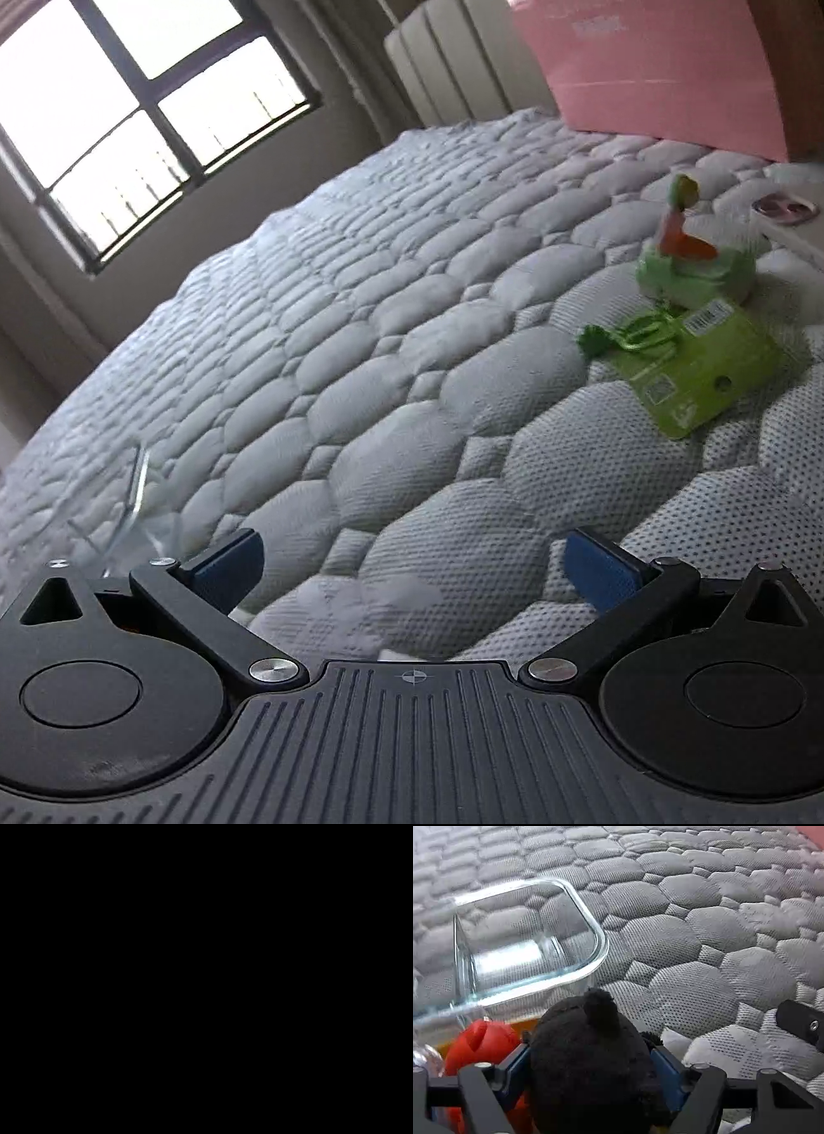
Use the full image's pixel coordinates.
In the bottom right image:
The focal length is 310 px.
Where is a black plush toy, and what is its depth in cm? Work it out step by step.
Position in the image: (590, 1056)
Opposite edges: (531, 1084), (648, 1053)
Span in pixels = sqrt((648 - 531)^2 + (1084 - 1053)^2) = 121 px
Actual span: about 5.2 cm
Distance from the camera = focal length * actual span / span in pixels = 310 * 5.2 / 121 = 13.3 cm
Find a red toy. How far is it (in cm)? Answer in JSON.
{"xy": [478, 1044], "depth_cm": 16.1}
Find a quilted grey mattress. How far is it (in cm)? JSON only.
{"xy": [674, 866], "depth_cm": 38.0}
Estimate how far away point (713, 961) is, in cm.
26.6
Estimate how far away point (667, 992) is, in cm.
24.5
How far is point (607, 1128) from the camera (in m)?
0.115
